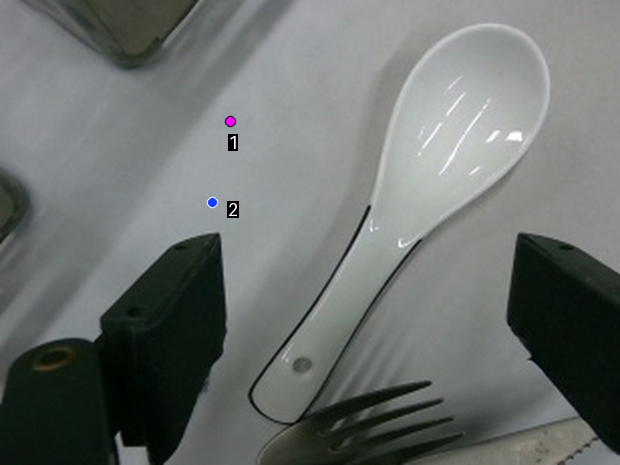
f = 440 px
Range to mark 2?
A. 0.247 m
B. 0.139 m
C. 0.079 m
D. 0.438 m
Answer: B
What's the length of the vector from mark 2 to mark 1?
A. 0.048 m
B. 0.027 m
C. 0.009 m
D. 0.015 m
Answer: B
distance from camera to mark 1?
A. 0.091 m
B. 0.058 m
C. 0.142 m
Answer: C
